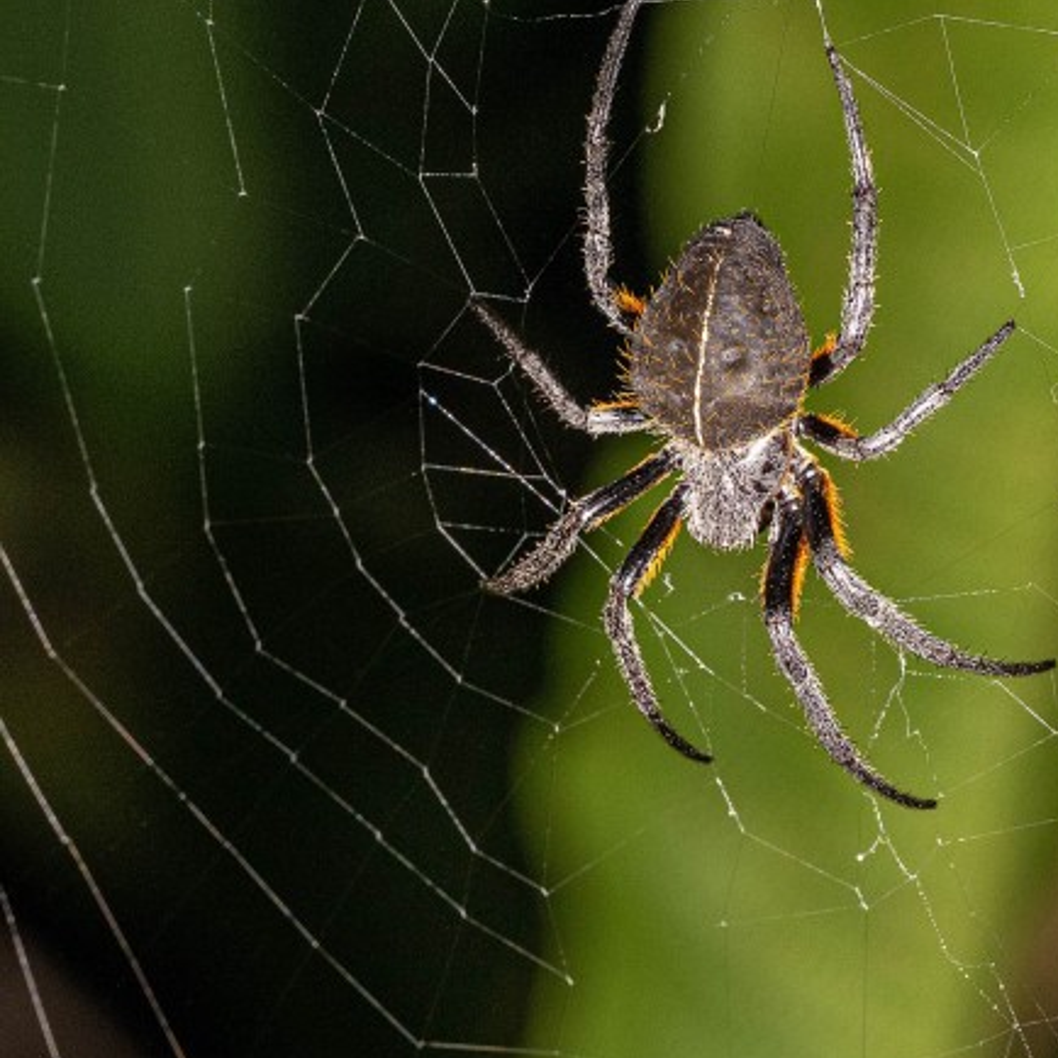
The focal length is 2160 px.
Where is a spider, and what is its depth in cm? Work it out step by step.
Pixel: (732, 427)
Opposite edges: (630, 3), (878, 793)
Size in pixels = sqrt((878 - 630)**2 + (793 - 3)**2) = 828 px
Physical size ~ 4.7 cm
Depth = focal length * physical size / size in pixels = 2160 * 4.7 / 828 = 12.3 cm
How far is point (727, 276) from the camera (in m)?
0.11
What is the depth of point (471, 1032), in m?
0.12
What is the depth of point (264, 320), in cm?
11.3
